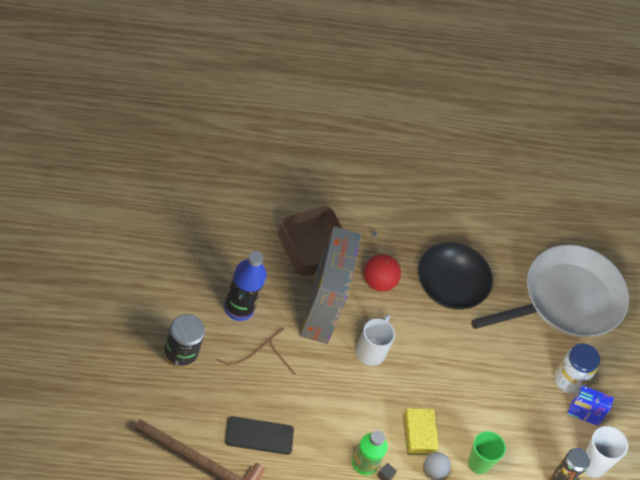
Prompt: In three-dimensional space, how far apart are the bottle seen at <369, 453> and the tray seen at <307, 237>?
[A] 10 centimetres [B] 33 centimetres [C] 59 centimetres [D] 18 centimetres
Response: C

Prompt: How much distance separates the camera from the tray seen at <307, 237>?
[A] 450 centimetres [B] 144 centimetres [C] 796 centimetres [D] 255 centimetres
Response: A

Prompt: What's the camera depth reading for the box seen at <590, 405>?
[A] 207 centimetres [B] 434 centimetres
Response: B

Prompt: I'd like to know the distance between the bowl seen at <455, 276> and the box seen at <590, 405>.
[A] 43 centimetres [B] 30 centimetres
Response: A

